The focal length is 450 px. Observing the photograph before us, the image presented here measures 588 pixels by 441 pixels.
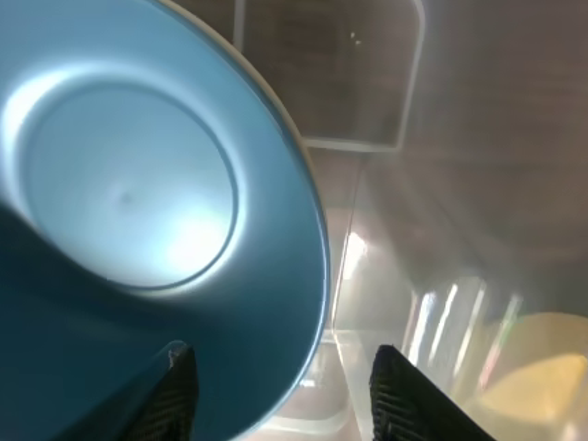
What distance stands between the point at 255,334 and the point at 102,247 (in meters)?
0.080

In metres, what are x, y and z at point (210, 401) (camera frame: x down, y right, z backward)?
(0.070, -0.032, -0.171)

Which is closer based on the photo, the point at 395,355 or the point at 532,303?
the point at 395,355

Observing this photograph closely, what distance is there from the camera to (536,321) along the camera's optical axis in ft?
0.780

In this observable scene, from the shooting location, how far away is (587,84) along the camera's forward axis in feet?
0.629

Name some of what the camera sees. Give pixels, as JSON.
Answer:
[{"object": "blue bowl", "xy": [78, 206]}]

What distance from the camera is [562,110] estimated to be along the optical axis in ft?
0.644

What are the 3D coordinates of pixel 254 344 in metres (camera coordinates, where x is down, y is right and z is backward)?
(0.048, -0.015, -0.171)

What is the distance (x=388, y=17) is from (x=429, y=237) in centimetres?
10.3

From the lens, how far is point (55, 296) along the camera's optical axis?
0.193 m

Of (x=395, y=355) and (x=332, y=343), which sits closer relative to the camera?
(x=395, y=355)

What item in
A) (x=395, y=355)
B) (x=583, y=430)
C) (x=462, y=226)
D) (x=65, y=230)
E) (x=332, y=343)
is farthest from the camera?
(x=583, y=430)

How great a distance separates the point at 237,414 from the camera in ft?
0.528

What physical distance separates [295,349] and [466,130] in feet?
0.406

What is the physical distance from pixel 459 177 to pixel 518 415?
0.508 ft

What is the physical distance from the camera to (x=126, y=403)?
2.82 inches

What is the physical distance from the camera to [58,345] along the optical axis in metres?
0.190

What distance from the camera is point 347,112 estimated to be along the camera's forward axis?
0.648 ft
